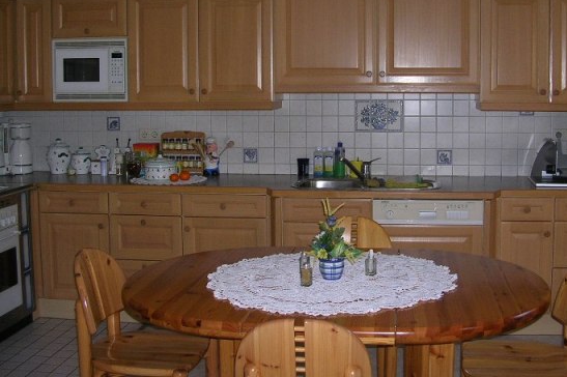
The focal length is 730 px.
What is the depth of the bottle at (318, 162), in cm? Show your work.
Edges: (318, 147), (318, 178)
True size ~ 19.2 cm
Size in pixels = 178 - 147 = 31 px
Depth = focal length * true size / size in pixels = 730 * 19.2 / 31 = 452.1 cm
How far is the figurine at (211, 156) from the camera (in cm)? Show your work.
Edges: (211, 137), (211, 176)
True size ~ 24.9 cm
Size in pixels = 176 - 137 = 39 px
Depth = focal length * true size / size in pixels = 730 * 24.9 / 39 = 466.1 cm
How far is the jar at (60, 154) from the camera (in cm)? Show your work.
Edges: (58, 138), (58, 175)
True size ~ 24.1 cm
Size in pixels = 175 - 138 = 37 px
Depth = focal length * true size / size in pixels = 730 * 24.1 / 37 = 475.5 cm
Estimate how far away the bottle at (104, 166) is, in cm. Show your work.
Edges: (103, 156), (103, 177)
True size ~ 13.4 cm
Size in pixels = 177 - 156 = 21 px
Depth = focal length * true size / size in pixels = 730 * 13.4 / 21 = 465.8 cm
